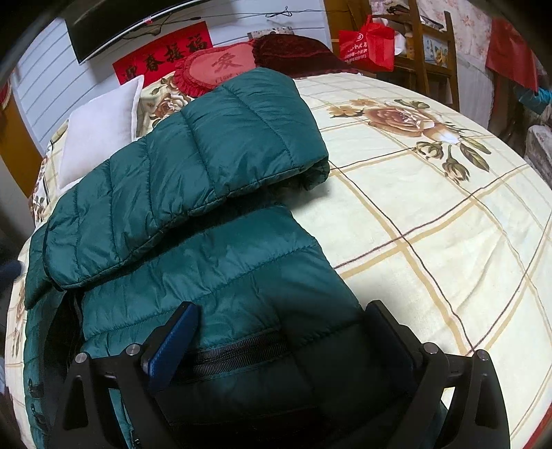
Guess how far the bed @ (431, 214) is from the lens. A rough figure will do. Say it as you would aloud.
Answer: fourteen centimetres
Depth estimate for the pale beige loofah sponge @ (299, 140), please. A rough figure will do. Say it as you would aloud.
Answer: not in frame
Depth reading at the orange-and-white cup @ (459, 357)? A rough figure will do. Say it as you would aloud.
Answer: no orange-and-white cup in view
